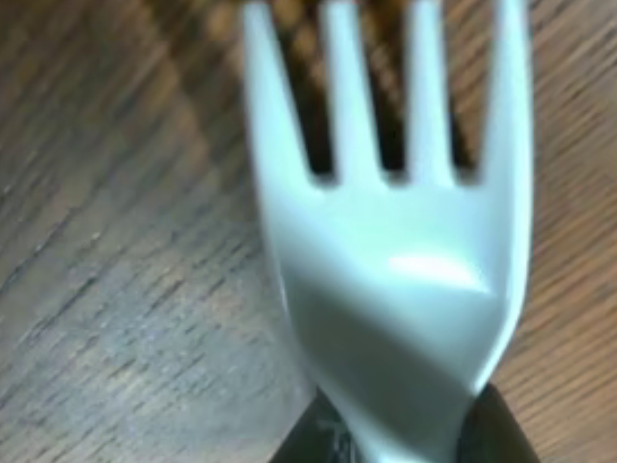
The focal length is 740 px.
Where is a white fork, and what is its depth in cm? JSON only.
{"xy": [396, 249], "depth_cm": 7.3}
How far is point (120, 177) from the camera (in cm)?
6.8
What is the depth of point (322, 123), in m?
0.065
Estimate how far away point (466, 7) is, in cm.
6.0
